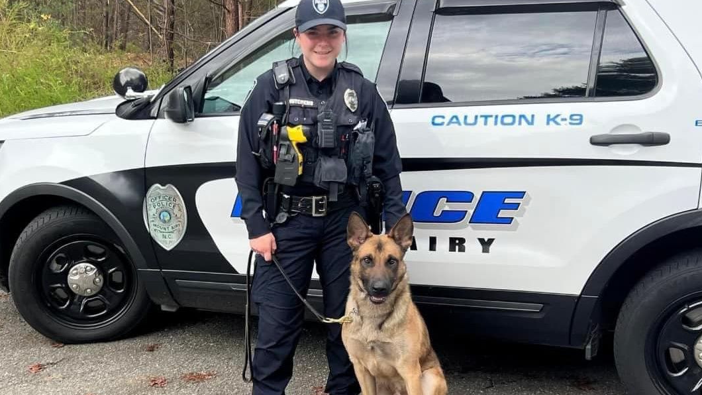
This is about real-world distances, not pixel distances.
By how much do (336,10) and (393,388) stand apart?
1685mm

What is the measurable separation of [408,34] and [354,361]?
62.0 inches

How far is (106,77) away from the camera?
10.1m

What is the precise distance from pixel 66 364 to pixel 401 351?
2.09 m

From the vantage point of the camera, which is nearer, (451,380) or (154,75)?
(451,380)

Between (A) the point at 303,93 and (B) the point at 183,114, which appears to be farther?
(B) the point at 183,114

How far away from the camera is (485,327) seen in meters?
3.03

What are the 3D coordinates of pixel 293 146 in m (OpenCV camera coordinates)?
(-0.24, -0.21, 2.49)

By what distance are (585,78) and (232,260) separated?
1.97 meters

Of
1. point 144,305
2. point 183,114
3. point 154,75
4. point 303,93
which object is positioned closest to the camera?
point 303,93

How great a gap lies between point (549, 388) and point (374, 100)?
1.85 metres

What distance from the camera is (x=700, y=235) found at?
275 centimetres

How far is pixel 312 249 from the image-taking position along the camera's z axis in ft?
9.02

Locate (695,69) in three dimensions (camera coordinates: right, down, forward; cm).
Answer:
(144, -53, 258)

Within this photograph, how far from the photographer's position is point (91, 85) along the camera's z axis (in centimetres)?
991

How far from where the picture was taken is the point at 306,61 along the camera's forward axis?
2.61m

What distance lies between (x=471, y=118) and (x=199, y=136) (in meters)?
1.39

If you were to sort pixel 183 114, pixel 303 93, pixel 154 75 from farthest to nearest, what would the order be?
pixel 154 75 → pixel 183 114 → pixel 303 93

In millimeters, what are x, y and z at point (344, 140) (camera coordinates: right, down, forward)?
(-27, -242, 2584)

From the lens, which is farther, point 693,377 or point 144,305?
point 144,305

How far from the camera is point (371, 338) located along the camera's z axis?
8.62 ft

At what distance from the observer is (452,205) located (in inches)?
114

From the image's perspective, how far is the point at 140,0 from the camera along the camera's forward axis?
16463 millimetres
